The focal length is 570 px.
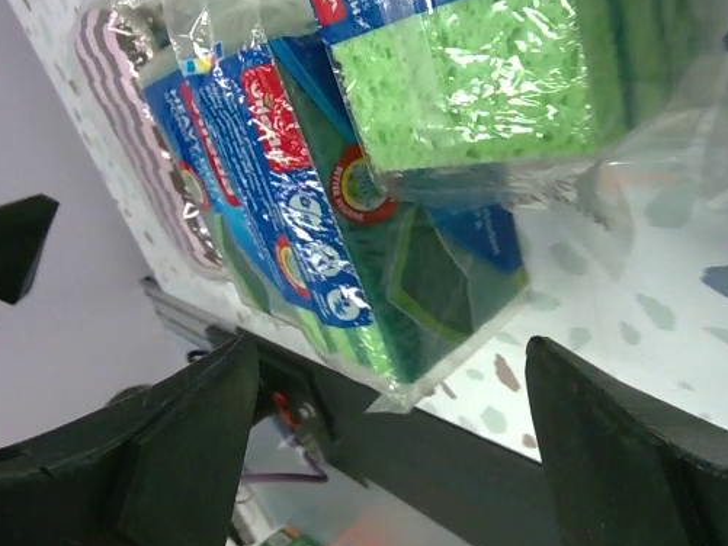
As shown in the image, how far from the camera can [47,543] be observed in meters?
0.062

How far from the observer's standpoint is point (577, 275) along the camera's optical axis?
0.205 meters

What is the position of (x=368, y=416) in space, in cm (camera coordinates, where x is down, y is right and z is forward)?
(10.3, 0.3, 41.0)

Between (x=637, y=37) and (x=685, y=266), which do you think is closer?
(x=637, y=37)

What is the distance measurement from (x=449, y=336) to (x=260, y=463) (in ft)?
1.931

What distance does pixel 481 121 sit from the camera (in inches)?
4.95

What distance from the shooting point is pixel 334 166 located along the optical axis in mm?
167

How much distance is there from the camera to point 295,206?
0.575 ft

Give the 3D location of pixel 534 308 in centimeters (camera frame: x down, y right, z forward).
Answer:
(1.5, 7.0, 23.2)

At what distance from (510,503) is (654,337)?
16.6 centimetres

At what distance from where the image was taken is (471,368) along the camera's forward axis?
287mm

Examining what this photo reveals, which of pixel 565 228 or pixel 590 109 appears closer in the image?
pixel 590 109

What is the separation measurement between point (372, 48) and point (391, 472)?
1.152 ft

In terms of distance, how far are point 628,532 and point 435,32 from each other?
102 mm

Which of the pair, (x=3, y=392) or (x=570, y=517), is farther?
(x=3, y=392)

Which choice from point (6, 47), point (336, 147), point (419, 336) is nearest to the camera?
point (336, 147)

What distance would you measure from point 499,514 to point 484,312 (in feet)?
0.599

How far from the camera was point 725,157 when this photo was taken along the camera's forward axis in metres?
0.147

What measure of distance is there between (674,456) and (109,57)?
1.016ft

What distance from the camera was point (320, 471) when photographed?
55.4 centimetres

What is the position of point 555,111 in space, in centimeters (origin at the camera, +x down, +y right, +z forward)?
(-3.2, 3.8, 11.2)

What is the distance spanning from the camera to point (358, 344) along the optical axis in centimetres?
19.6

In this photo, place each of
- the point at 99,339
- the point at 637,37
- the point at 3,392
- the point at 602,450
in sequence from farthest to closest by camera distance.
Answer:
1. the point at 99,339
2. the point at 3,392
3. the point at 637,37
4. the point at 602,450
